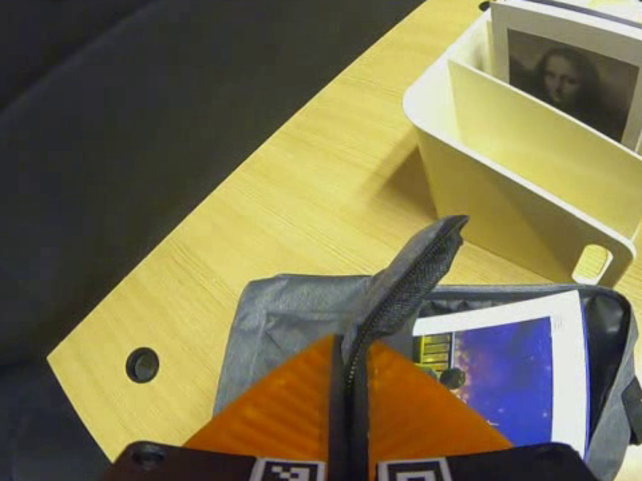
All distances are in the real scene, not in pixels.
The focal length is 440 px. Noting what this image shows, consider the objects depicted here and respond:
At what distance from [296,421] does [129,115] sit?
44.8cm

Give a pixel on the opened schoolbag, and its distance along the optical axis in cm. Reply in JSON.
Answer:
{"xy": [285, 319], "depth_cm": 45.6}

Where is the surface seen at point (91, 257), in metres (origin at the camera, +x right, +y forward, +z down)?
(-0.311, 0.525, 0.037)

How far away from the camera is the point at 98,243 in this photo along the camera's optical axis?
1.701ft

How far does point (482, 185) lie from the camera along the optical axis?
1.152ft

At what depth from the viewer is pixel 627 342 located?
0.290m

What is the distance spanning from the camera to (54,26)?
0.294 meters

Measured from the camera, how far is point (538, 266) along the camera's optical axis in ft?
1.337

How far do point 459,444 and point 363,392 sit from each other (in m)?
0.031

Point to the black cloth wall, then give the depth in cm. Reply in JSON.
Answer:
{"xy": [47, 82], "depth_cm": 33.0}

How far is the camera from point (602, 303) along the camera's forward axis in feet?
1.060

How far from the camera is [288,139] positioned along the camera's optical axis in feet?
2.100

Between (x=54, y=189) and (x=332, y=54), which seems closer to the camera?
(x=54, y=189)

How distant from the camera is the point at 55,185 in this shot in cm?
41.6

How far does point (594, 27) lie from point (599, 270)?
0.272 metres

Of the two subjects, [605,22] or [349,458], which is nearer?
[349,458]

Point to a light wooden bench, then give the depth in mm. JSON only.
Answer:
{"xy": [313, 190], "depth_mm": 577}

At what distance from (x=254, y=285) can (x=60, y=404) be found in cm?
43.1

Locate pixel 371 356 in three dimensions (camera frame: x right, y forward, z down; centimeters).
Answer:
(1.5, 12.4, 4.0)

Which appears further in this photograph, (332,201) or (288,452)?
(332,201)
